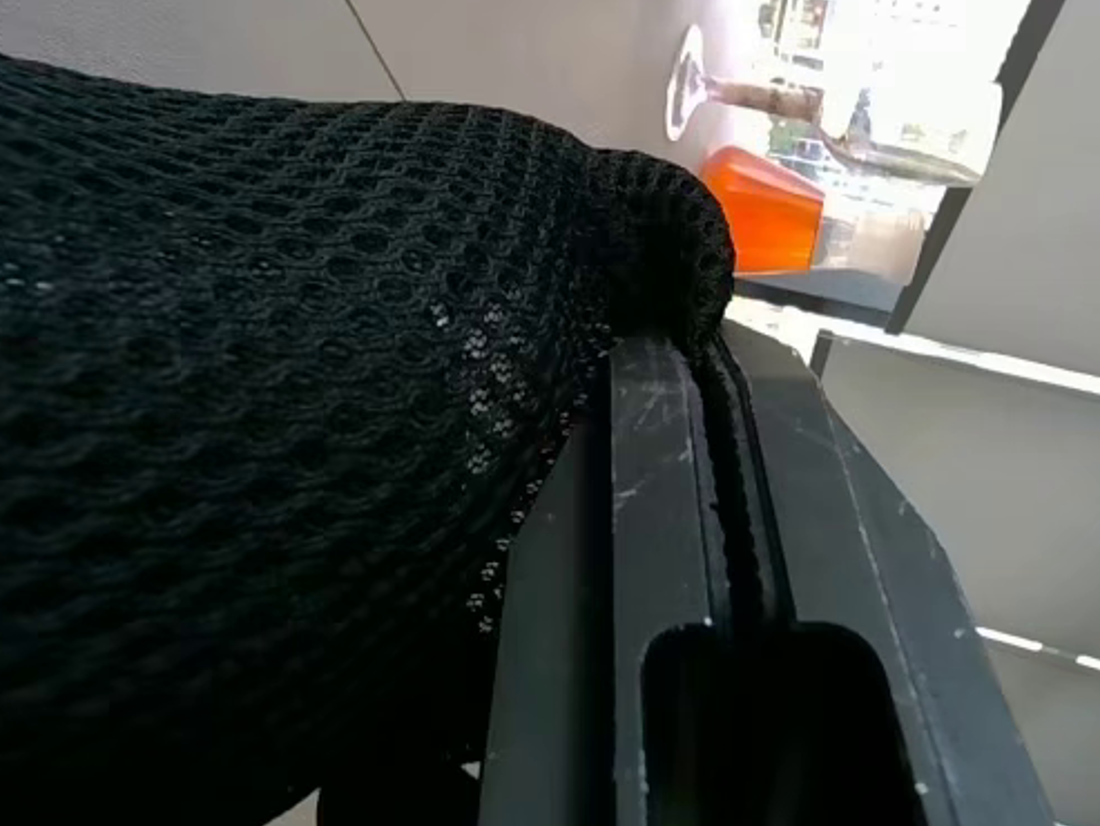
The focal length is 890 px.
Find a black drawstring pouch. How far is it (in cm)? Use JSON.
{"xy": [233, 438], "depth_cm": 6.0}
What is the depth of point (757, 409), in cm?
7.5
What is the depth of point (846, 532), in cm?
6.4
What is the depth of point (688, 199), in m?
0.096
